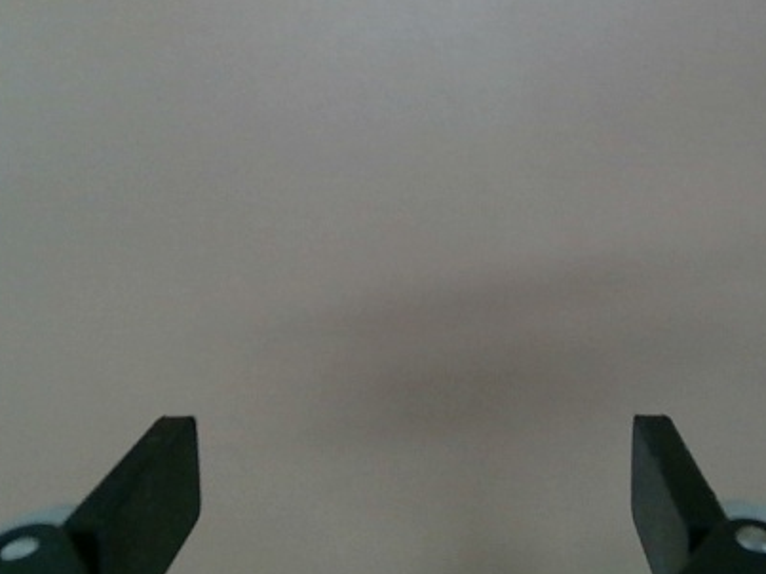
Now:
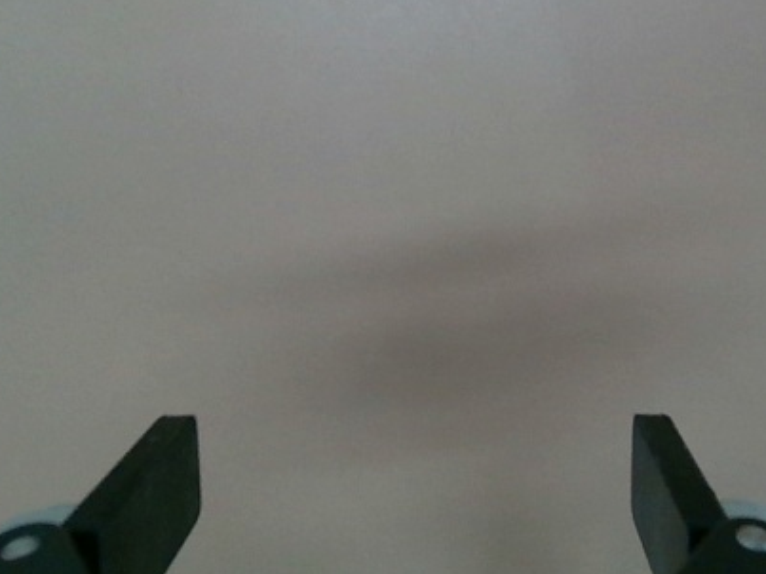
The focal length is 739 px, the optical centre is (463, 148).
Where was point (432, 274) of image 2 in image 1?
[399, 271]
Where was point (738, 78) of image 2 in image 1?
[690, 77]
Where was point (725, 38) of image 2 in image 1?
[675, 38]
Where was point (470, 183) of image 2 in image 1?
[433, 182]
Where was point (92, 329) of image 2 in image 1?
[81, 326]
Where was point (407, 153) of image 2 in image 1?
[373, 154]
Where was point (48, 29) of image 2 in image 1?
[40, 45]
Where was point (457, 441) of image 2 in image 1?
[427, 435]
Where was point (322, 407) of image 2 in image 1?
[297, 401]
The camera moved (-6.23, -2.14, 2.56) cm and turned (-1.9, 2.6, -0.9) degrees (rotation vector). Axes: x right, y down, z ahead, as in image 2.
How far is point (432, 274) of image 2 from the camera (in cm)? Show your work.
In image 1: (399, 271)
Lens distortion: small
Corrected for the turn = (399, 271) rotated by (1.9, -2.6, 0.9) degrees = (364, 245)
Parallax in x = 364 - 432 = -68 px
Pixels from centre = 364 - 463 = -99 px
Depth = (focal length × move right - pixels from centre × move ahead) / parallax = (739 × (-6.23) - (-99) × 2.56) / (-68) = (-4603.97 - (-253.44)) / (-68) = -4350.53 / (-68) = 64.0 cm
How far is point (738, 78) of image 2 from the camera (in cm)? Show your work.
In image 1: (690, 77)
Lens distortion: small
Corrected for the turn = (690, 77) rotated by (1.9, -2.6, 0.9) degrees = (656, 57)
Parallax in x = 656 - 738 = -82 px
Pixels from centre = 656 - 463 = 193 px
Depth = (focal length × move right - pixels from centre × move ahead) / parallax = (739 × (-6.23) - 193 × 2.56) / (-82) = (-4603.97 - 494.08) / (-82) = -5098.05 / (-82) = 62.2 cm
